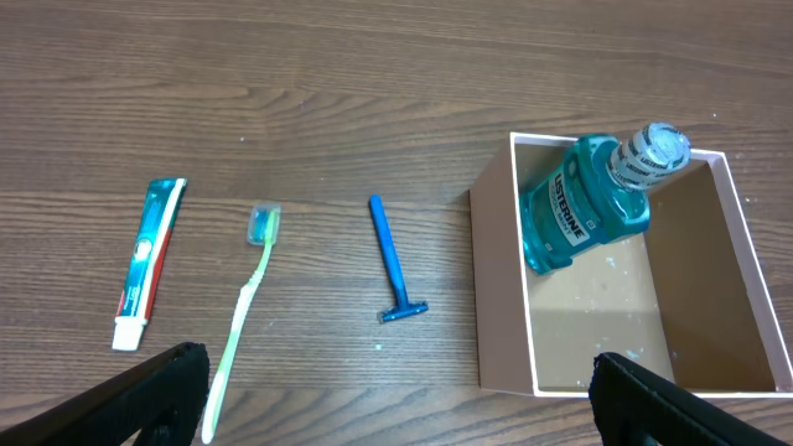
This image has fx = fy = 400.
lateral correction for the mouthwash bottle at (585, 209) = right 0.125 m
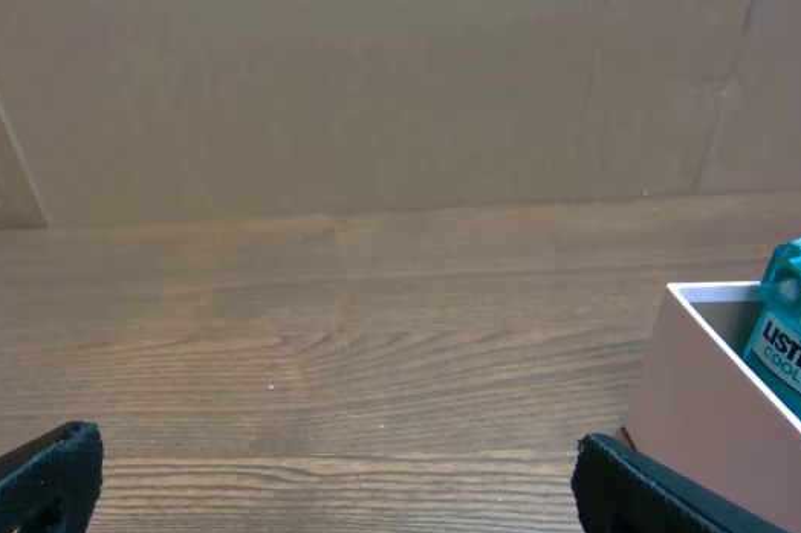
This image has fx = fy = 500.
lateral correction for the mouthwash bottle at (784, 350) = right 0.204 m
